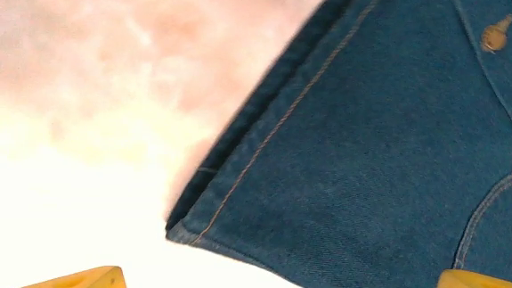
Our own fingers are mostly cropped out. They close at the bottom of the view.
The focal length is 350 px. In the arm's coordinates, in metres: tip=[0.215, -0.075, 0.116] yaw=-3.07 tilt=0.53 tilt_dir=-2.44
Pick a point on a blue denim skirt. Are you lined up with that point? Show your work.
Blue denim skirt: pixel (396, 154)
Going straight down, the gripper lands at: (202, 199)
Error right in the image ≈ 0.132 m
Error up in the image ≈ 0.015 m
Image right, in the arm's axes = (cos(yaw), sin(yaw)) = (cos(-3.07), sin(-3.07)) = (-0.997, -0.072)
Image up, in the arm's axes = (-sin(yaw), cos(yaw)) = (0.072, -0.997)
Move = error right × image right + error up × image up = 0.132 × (-0.997, -0.072) + 0.015 × (0.072, -0.997) = (-0.131, -0.024) m
New position = tip + move = (0.215, -0.075) + (-0.131, -0.024) = (0.084, -0.099) m
Distance to move = √((-0.131)² + (-0.024)²) = 0.133 m
Lined up (within 0.02 m)? 0.133 ≥ 0.02, so no
